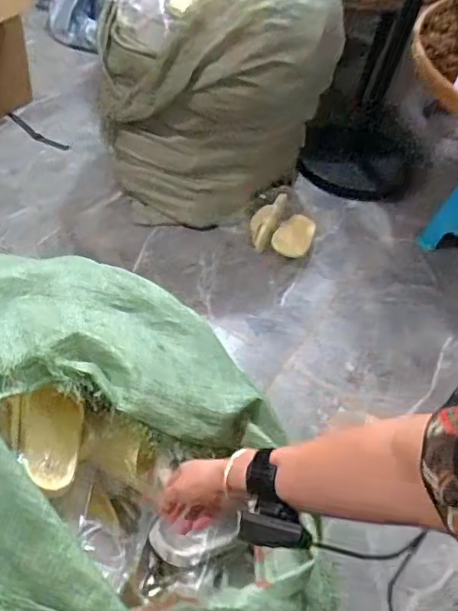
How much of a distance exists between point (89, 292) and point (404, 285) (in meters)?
1.01

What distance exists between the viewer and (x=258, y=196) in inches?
62.28

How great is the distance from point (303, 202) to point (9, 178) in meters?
1.01

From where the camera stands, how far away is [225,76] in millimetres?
1259

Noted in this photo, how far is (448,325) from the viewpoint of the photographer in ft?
4.84

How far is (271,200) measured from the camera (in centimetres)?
158.3

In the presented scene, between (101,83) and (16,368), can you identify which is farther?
(101,83)

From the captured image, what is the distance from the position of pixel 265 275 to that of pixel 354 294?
0.835 feet

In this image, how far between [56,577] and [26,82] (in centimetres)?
177.7

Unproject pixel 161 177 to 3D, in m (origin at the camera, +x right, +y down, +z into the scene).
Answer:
(-0.208, -0.380, 1.539)

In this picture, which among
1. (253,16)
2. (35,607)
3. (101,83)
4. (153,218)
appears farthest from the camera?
(153,218)

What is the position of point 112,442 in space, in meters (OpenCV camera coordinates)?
(-0.193, 0.226, 0.821)

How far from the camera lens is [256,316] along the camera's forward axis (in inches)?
56.36

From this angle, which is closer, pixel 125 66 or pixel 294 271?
pixel 125 66

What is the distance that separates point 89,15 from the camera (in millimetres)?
2230

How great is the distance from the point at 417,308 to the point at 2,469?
1211 millimetres

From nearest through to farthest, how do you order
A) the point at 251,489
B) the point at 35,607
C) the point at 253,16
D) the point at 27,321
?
the point at 251,489 < the point at 35,607 < the point at 27,321 < the point at 253,16

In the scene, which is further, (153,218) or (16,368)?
(153,218)

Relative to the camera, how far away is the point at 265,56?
1230 millimetres

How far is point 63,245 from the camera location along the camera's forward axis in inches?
61.13

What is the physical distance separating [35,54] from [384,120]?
1395 millimetres

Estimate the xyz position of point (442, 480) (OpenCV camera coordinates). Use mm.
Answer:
(127, 107, 329)

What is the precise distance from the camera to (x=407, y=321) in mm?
1471
